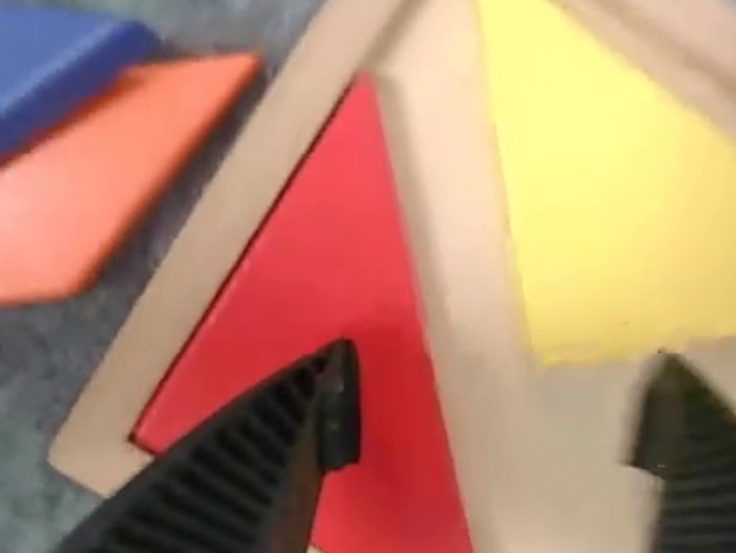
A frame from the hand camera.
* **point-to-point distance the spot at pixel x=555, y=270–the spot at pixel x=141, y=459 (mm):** 80
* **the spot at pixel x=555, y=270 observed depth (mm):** 140
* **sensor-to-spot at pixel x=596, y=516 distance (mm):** 150
